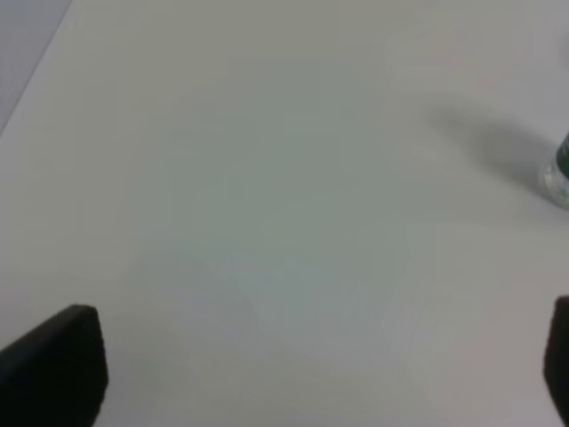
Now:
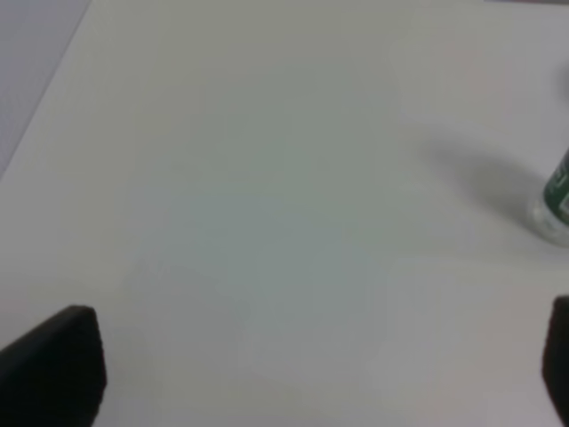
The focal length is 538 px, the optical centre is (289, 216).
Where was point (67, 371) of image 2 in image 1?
on the gripper
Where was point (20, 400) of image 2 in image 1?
on the gripper
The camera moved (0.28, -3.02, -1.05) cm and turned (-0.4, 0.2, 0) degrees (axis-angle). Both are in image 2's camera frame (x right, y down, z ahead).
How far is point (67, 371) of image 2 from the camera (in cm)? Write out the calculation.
Same point in image 1: it moves with the camera, so can't triangulate
Depth by eye ≈ 10.9 cm
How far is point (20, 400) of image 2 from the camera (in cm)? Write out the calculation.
Same point in image 1: it moves with the camera, so can't triangulate
Depth by eye ≈ 9.4 cm
